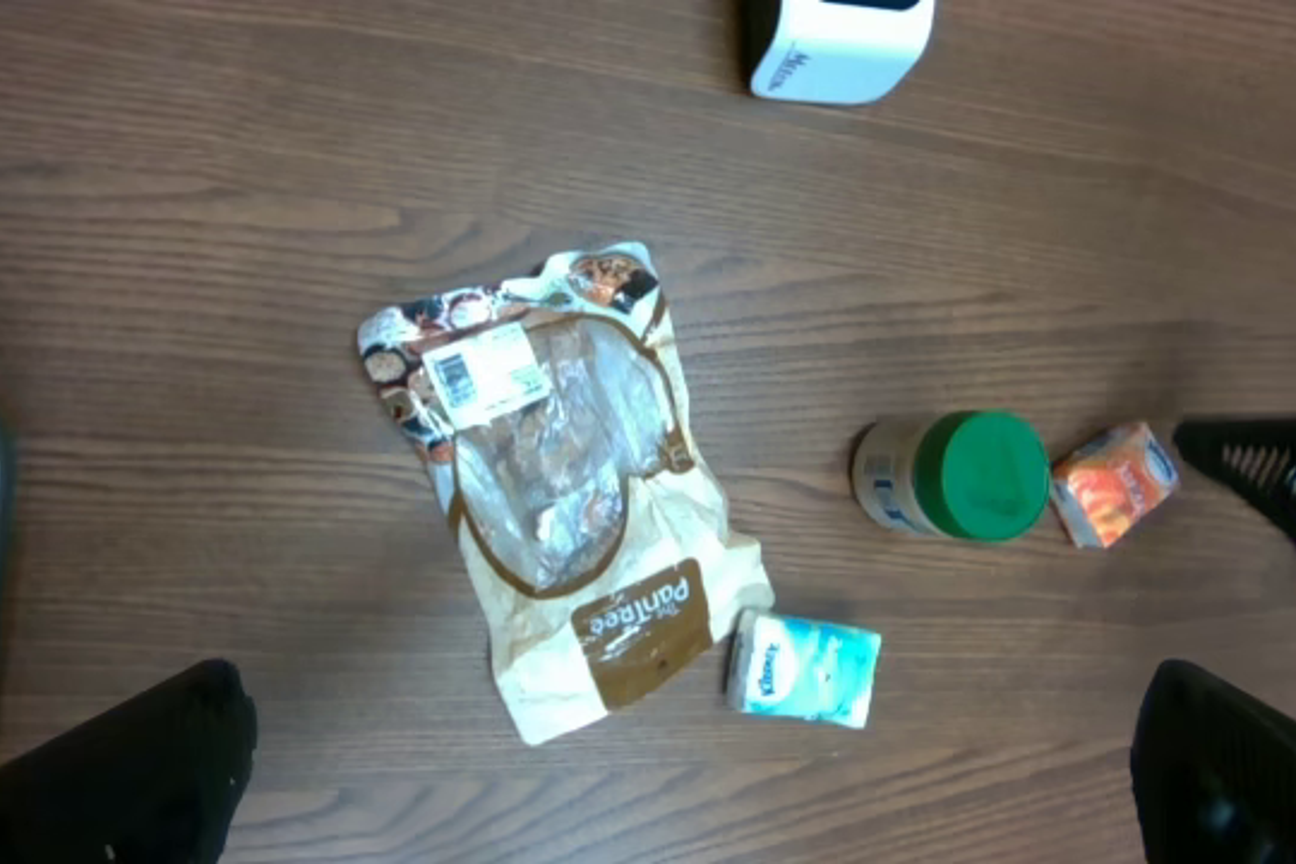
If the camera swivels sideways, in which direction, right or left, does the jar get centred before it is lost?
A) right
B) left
A
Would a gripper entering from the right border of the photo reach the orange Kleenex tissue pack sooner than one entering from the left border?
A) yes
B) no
A
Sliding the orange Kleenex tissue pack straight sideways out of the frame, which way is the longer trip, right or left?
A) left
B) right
A
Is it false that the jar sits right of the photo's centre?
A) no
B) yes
A
